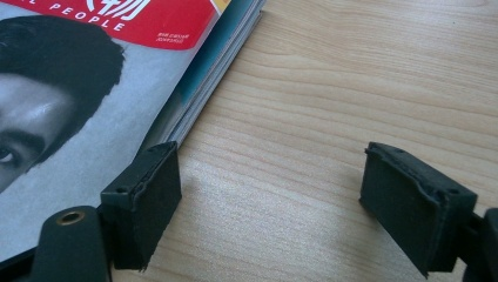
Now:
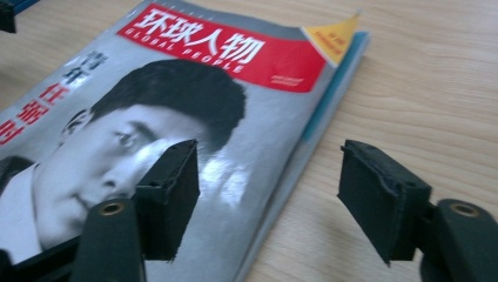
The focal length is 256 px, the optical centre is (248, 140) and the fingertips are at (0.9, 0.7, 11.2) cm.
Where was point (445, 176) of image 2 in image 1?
[341, 136]
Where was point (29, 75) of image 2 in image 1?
out of view
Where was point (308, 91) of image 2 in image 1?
[191, 46]
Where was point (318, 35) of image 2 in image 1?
out of view
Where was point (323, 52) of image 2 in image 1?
[212, 2]
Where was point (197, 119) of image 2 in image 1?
[60, 88]
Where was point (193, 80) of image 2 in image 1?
[59, 41]
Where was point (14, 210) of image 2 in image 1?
out of view
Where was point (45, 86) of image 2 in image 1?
out of view
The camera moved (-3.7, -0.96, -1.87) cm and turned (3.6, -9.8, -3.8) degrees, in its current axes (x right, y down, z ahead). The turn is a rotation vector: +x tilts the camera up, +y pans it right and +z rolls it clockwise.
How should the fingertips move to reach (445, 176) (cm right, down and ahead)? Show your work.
In image 1: (341, 136)
Lens distortion: small
With the camera's turn undone = (341, 136) rotated by (-3.6, 9.8, 3.8) degrees = (394, 161)
Shift in x = 394 - 445 = -51 px
Pixels from centre = 394 - 248 = 146 px
Depth = (focal length * move right - pixels from centre * move ahead) / shift = (256 * (-3.7) - 146 * (-1.87)) / (-51) = (-947.2 - (-273.02)) / (-51) = -674.18 / (-51) = 13.2 cm
Right of the camera = (x - centre x) * depth / focal length = (445 - 248) * 13.2 / 256 = 10.2 cm
Down from the camera = (y - centre y) * depth / focal length = (176 - 140) * 13.2 / 256 = 1.9 cm
From the fingertips = (right, down, depth) - fingertips = (10.2, 1.9, 13.2) - (0.9, 0.7, 11.2) = (9.3, 1.2, 2.0) cm
Would the fingertips close on that exact spot? no
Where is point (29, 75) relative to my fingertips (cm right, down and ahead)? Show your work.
In image 1: out of view, so can't triangulate
Depth by eye: about 21.7 cm
Right of the camera: about -18.7 cm
Down from the camera: about -5.6 cm
From the fingertips = (right, down, depth) - fingertips = (-18.7, -5.6, 21.7) - (0.9, 0.7, 11.2) = (-19.6, -6.3, 10.5) cm
Would the fingertips close on that exact spot? no
